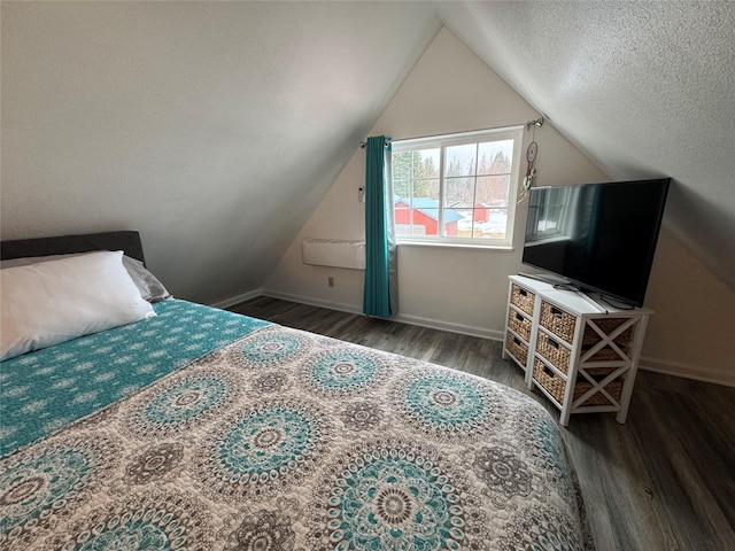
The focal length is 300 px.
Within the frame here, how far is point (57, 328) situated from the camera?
134 cm

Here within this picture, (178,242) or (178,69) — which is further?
(178,242)

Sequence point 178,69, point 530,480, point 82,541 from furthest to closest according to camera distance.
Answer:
point 178,69, point 530,480, point 82,541

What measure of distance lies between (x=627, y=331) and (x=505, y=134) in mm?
1638

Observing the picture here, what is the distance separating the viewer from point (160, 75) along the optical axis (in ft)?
4.41

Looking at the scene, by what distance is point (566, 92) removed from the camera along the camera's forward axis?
1464 mm

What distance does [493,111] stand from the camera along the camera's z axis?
7.52 feet

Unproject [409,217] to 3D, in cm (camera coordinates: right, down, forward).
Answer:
(42, -58, 295)

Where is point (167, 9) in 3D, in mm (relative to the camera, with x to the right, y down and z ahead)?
(-780, -1034, 1154)

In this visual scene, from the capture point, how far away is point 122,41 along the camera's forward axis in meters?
1.16

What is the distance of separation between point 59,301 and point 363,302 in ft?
7.35

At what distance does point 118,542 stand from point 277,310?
3011 mm

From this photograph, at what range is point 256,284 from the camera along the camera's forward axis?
12.9 feet

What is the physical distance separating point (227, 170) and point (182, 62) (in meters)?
0.80

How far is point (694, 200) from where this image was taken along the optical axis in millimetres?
1365

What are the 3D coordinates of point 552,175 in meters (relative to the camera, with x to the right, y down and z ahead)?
(1.38, -0.75, 2.21)

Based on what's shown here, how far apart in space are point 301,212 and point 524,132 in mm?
2187

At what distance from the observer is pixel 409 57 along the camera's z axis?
7.64ft

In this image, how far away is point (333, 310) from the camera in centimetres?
350

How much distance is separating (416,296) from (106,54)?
8.45 ft

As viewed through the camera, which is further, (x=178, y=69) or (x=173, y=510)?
(x=178, y=69)

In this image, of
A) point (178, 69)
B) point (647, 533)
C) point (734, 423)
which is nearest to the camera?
point (647, 533)

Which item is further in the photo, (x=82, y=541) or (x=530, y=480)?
(x=530, y=480)
